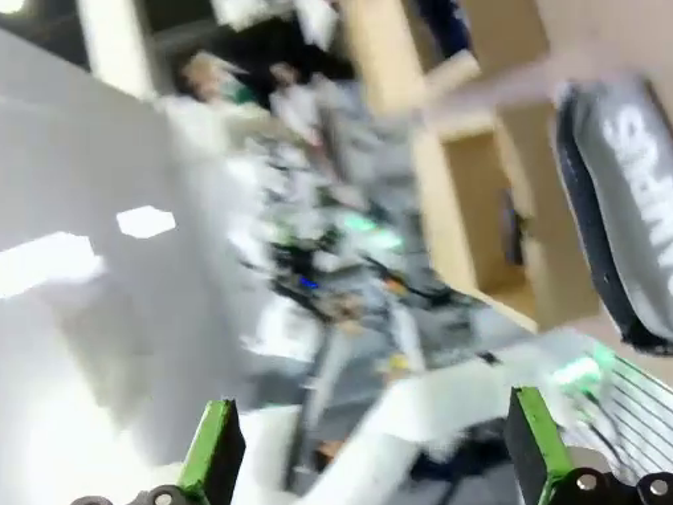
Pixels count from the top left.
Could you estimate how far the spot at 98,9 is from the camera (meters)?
It's roughly 4.81 m from the lens.
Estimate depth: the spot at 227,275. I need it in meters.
About 5.84 m.
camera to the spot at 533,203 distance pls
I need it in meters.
Its depth is about 0.46 m.
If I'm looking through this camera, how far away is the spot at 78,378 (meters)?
2.38 m.
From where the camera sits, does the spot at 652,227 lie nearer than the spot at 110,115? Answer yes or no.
Yes
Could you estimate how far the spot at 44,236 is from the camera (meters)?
Somewhere near 2.47 m.
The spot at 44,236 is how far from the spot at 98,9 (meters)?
I'd say 3.84 m.
